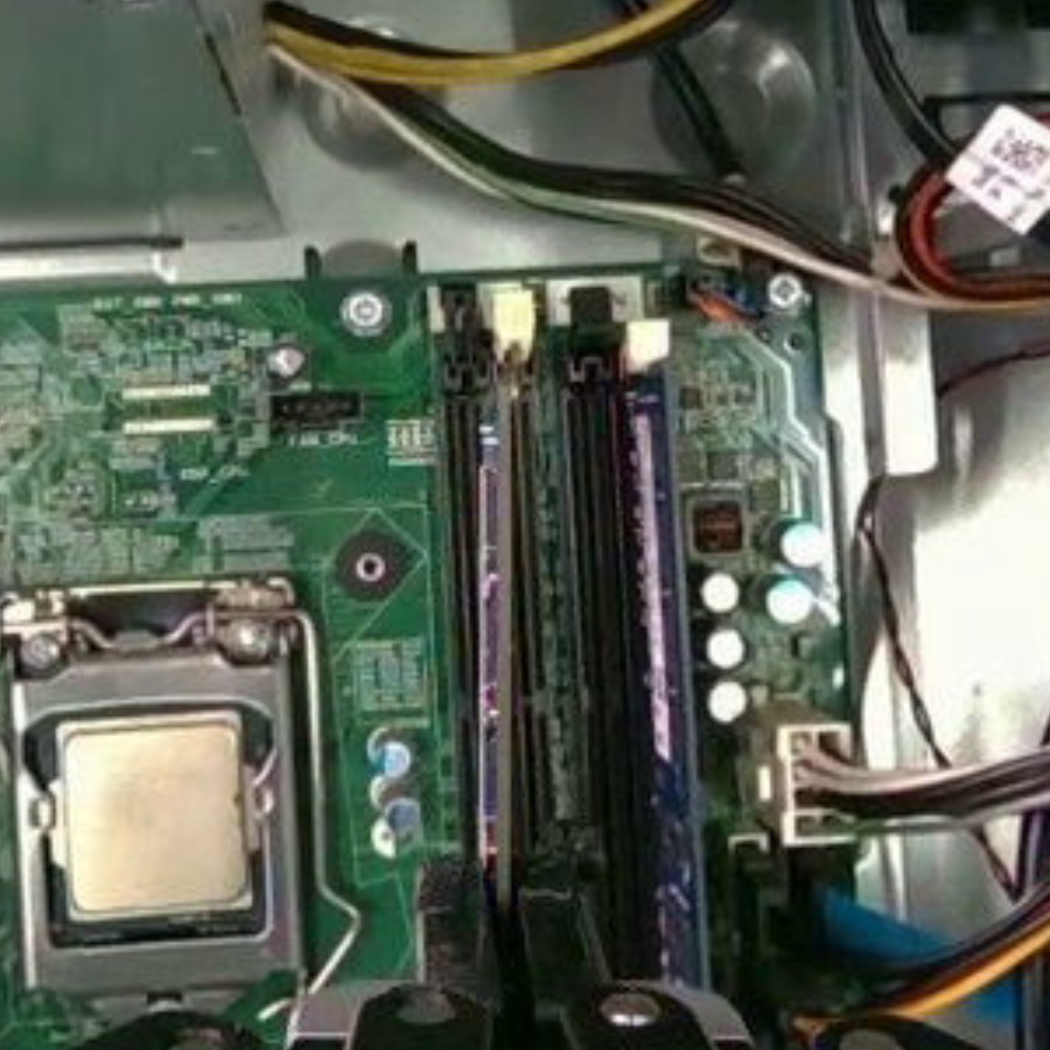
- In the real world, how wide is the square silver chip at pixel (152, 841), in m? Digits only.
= 0.032
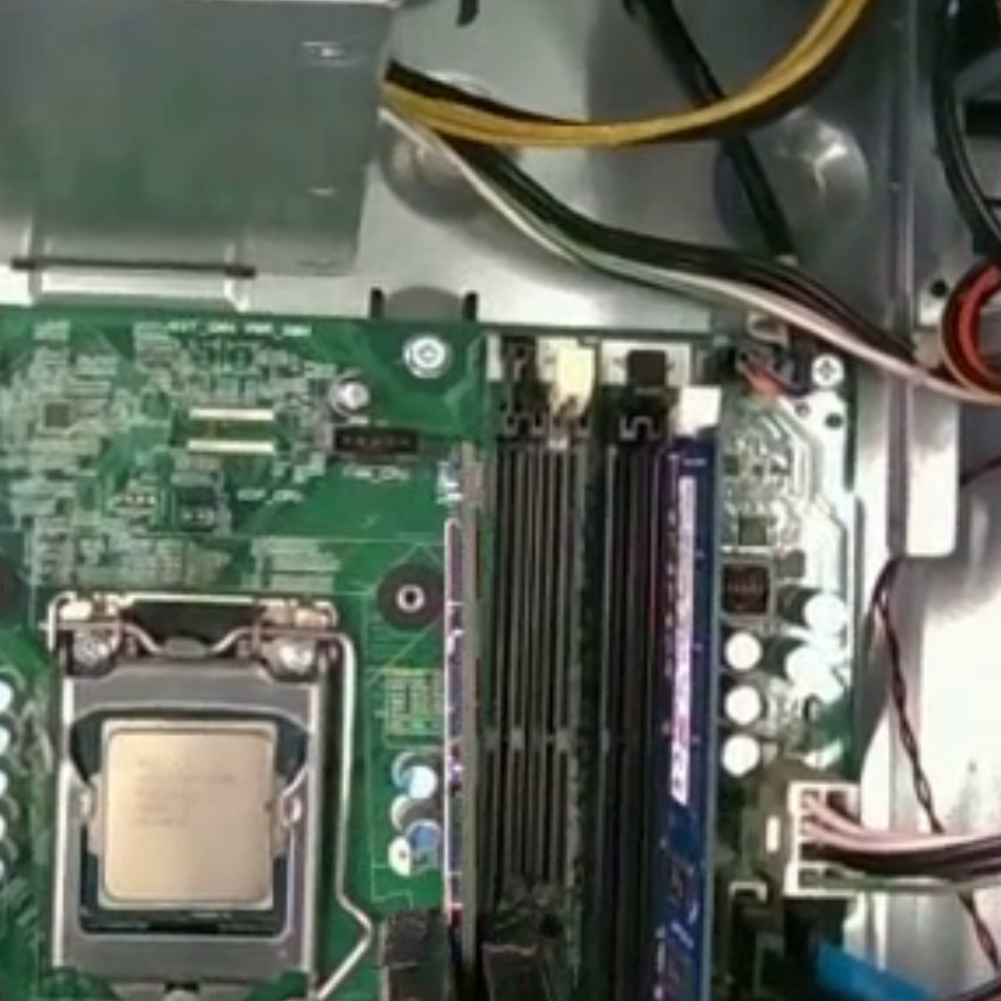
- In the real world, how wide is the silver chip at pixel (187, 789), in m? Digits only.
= 0.031
